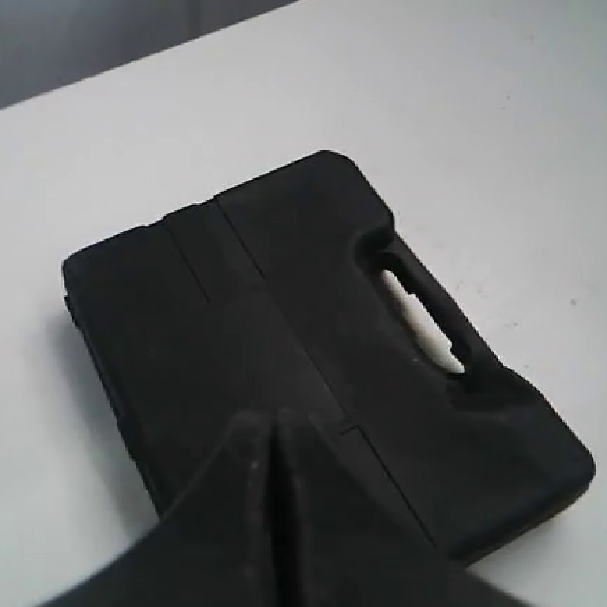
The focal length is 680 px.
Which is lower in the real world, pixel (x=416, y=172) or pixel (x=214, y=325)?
Pixel (x=416, y=172) is lower.
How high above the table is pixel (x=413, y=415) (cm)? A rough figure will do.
It's 6 cm up.
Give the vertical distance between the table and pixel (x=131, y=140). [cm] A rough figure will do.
It's 0 cm up.
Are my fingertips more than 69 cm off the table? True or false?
false
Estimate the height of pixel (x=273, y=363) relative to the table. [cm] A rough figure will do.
Its height is 6 cm.
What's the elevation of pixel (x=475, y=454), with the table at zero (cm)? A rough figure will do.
It's 6 cm up.
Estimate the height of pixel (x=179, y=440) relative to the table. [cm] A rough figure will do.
Its height is 6 cm.
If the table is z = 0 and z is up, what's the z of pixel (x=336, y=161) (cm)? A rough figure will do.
It's 5 cm up.
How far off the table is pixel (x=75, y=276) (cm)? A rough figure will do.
Its height is 6 cm.
